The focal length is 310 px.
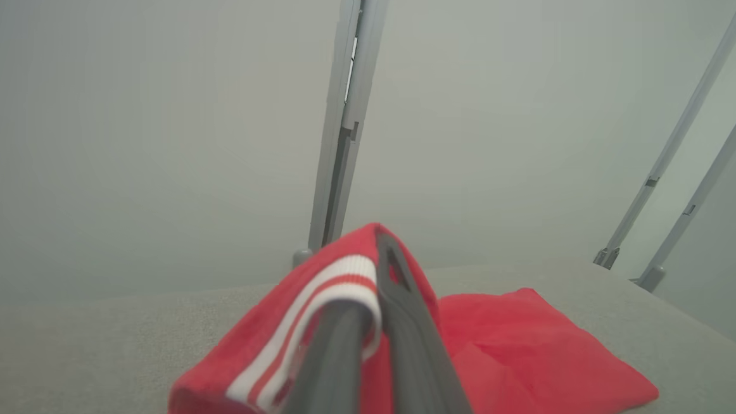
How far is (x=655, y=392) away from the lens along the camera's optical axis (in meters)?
0.259

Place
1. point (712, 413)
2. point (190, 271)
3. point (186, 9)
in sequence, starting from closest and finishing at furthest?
point (712, 413) → point (186, 9) → point (190, 271)

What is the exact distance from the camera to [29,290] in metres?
0.464

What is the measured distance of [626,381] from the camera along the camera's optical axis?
0.251m

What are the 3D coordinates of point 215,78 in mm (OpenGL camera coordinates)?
(-210, 176, -429)

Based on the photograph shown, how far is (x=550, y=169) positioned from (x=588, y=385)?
63.6cm

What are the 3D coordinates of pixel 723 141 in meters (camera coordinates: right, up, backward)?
(0.958, 0.177, -0.762)

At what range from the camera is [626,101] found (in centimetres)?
73.4

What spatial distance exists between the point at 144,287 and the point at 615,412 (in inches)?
25.29

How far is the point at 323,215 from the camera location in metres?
0.600

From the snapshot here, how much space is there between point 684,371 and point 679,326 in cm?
12.2

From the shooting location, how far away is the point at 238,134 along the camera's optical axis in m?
0.475

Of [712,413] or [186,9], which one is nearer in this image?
[712,413]

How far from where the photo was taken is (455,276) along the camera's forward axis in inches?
16.07

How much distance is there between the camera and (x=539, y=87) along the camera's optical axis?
0.633 m

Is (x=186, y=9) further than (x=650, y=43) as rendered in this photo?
No

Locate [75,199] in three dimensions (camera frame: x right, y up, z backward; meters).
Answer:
(-0.408, 0.010, -0.433)

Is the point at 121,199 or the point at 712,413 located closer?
the point at 712,413

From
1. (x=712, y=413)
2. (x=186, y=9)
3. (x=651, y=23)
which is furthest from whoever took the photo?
(x=651, y=23)

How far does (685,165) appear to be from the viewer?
0.837 m

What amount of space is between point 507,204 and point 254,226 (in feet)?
1.903

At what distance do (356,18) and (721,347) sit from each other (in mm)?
665

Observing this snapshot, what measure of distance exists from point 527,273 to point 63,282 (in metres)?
0.706
